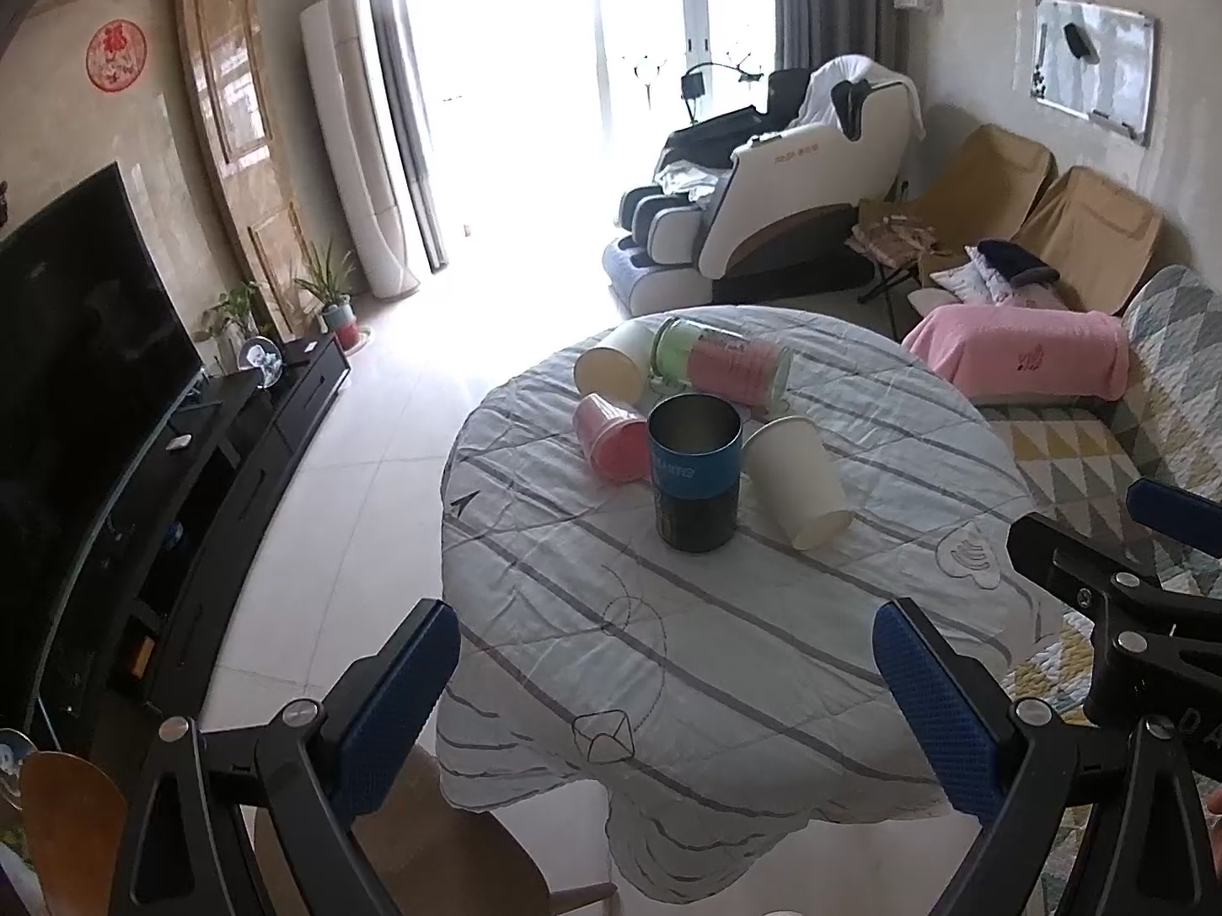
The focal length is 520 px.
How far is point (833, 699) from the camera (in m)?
0.306
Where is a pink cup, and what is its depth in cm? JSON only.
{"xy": [611, 435], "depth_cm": 42.6}
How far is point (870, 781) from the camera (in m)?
0.284
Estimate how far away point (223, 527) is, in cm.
110.8
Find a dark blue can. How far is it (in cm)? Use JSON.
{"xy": [695, 431], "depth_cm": 37.4}
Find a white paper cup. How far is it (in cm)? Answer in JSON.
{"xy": [793, 473], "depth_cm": 38.4}
